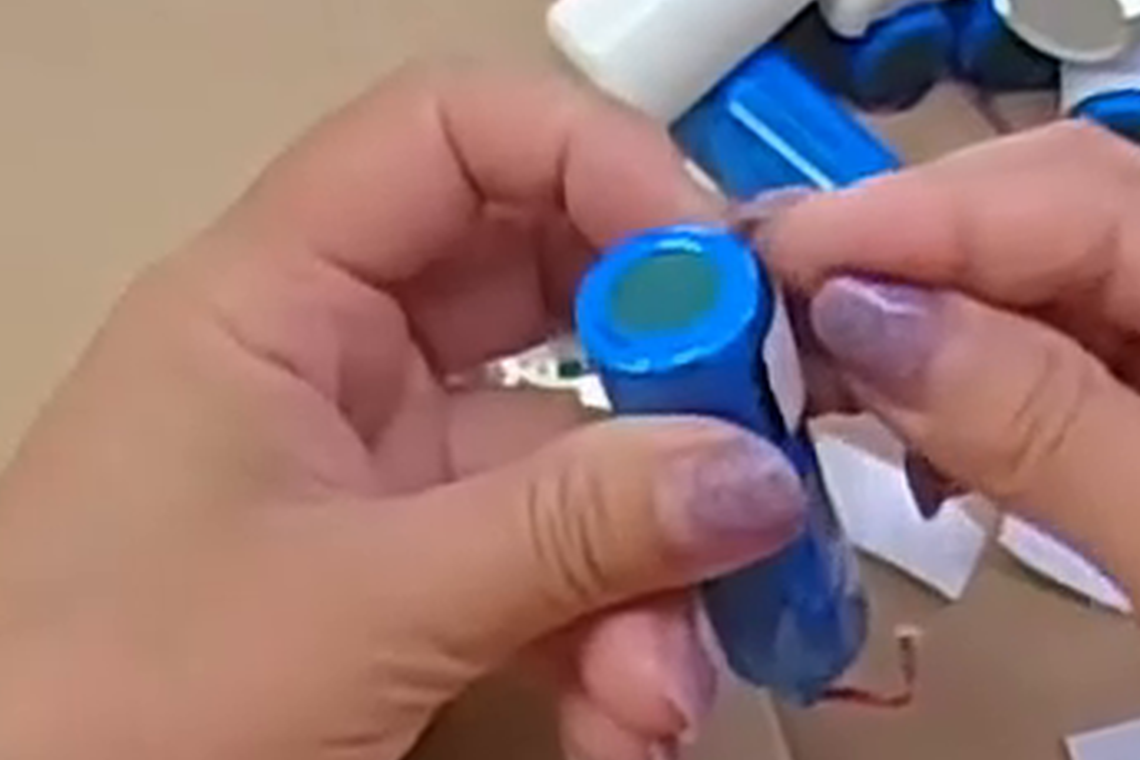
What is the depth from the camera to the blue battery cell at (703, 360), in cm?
27.5
